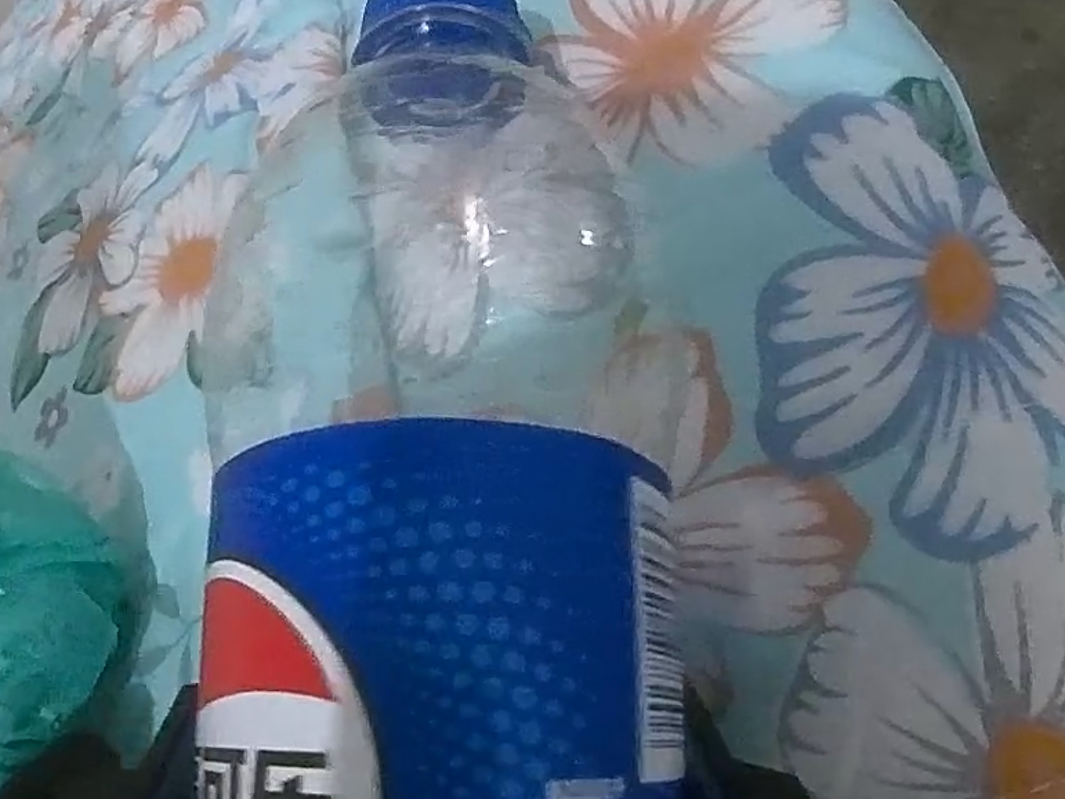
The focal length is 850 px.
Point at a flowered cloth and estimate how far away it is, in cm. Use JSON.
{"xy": [959, 610], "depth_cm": 9.0}
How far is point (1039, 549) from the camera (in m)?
0.086
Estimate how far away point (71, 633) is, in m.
0.159
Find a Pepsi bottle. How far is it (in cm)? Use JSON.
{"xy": [437, 727], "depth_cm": 8.0}
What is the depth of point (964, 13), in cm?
55.1
